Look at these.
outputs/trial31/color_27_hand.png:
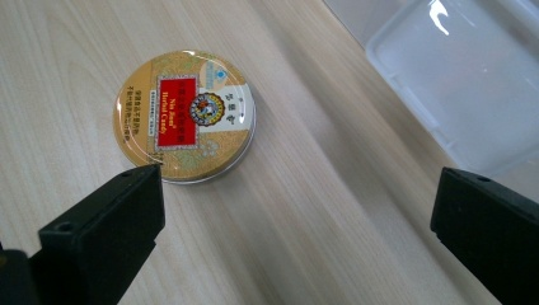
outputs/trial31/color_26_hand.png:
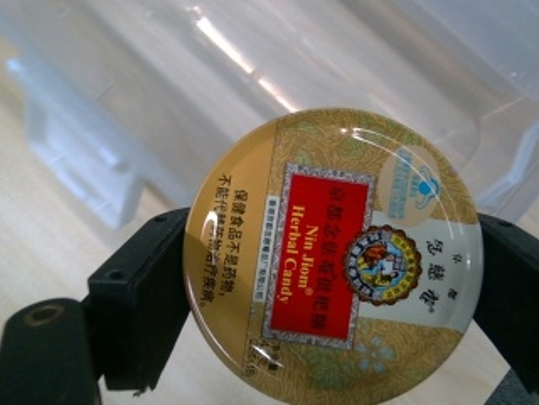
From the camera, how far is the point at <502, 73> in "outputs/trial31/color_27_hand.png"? I'd say 9.4 cm.
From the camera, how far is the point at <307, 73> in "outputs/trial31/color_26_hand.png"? Roughly 25.7 cm from the viewpoint.
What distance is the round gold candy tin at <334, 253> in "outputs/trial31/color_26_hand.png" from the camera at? Its depth is about 7.2 cm.
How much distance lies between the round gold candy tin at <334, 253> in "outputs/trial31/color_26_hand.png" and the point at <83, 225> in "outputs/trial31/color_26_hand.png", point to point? roughly 21.5 cm
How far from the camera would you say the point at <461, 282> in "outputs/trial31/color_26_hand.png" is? The point at <461, 282> in "outputs/trial31/color_26_hand.png" sits about 7.0 cm away.
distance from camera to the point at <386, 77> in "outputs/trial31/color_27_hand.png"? Looks like 11.4 cm.
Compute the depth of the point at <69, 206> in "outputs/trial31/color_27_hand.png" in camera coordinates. The camera is 14.7 cm from the point at <69, 206> in "outputs/trial31/color_27_hand.png".
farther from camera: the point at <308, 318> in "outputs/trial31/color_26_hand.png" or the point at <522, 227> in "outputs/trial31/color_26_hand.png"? The point at <522, 227> in "outputs/trial31/color_26_hand.png" is more distant.
